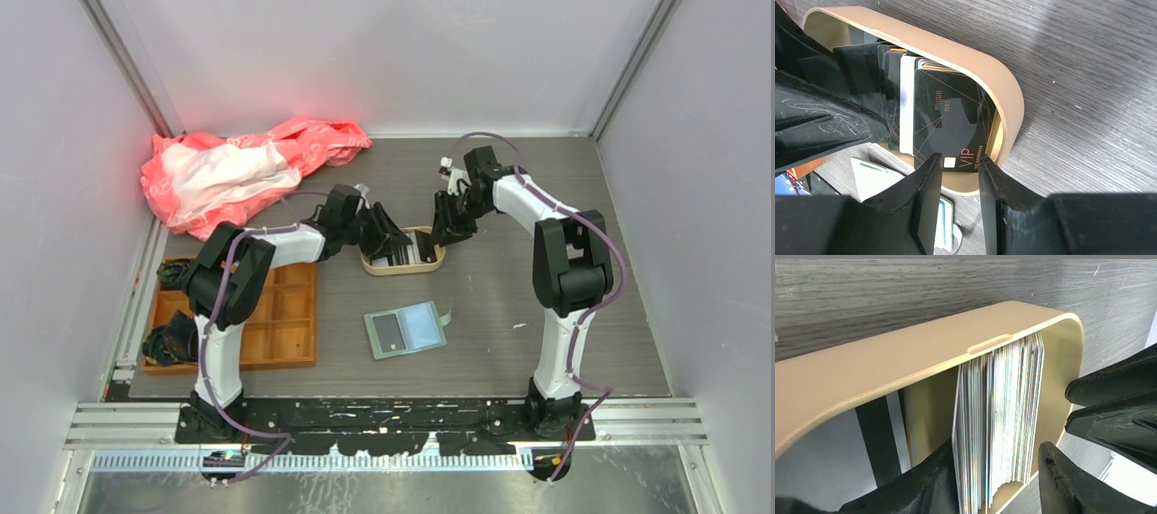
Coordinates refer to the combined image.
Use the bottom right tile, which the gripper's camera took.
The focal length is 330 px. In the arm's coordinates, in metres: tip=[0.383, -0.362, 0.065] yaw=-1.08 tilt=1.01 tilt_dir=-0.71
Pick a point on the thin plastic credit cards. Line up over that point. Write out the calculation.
Thin plastic credit cards: pixel (1001, 418)
Going straight down, the gripper lands at: (985, 438)
Offset right in the image: about 0.012 m
Offset up in the image: about 0.005 m
Image right, in the arm's axes = (cos(yaw), sin(yaw)) = (cos(-1.08), sin(-1.08)) = (0.471, -0.882)
Image up, in the arm's axes = (-sin(yaw), cos(yaw)) = (0.882, 0.471)
Move = offset right * image right + offset up * image up = 0.012 * (0.471, -0.882) + 0.005 * (0.882, 0.471) = (0.010, -0.008) m
New position = tip + move = (0.383, -0.362) + (0.010, -0.008) = (0.393, -0.370) m
Distance to move = sqrt(0.010^2 + (-0.008)^2) = 0.013 m
Lined up to begin with (within 0.02 m)? 0.013 < 0.02, so yes
